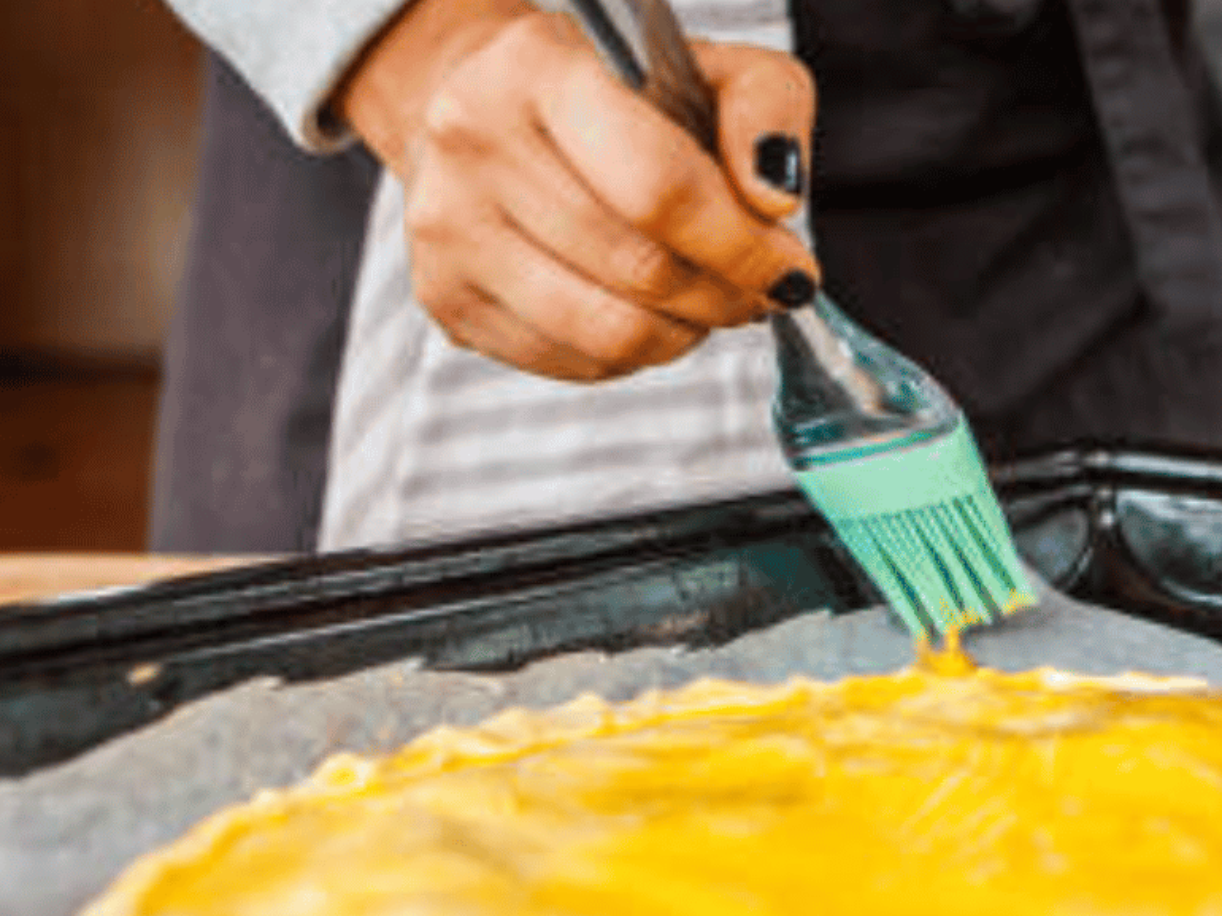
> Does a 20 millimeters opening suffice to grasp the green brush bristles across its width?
Nope
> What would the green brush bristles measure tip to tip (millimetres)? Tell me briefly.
Around 50 millimeters, longest side.
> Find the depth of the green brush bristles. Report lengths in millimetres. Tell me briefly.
Somewhere near 789 millimeters.
